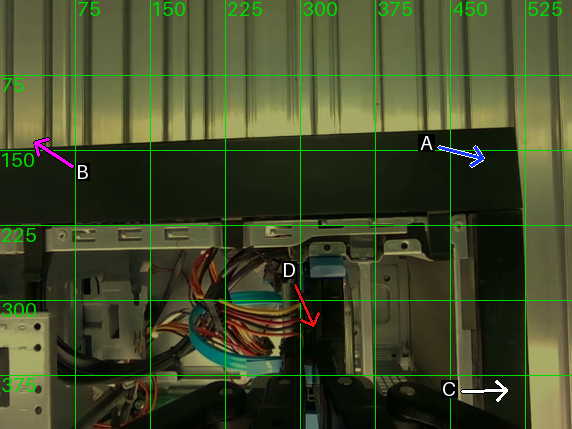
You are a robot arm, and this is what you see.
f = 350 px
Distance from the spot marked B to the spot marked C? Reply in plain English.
The segment joining the spot marked C and the spot marked B has a length of 0.415 m.

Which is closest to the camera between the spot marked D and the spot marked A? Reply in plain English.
Of the spot marked D and the spot marked A, the shallower in depth is the spot marked A.

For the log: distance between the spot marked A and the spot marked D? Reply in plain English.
Measured in 3D, the distance from the spot marked A to the spot marked D is 0.108 m.

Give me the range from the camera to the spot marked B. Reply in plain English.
The camera's distance to the spot marked B comes out to 0.340 m.

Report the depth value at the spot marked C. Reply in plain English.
The depth at the spot marked C is 0.147 m.

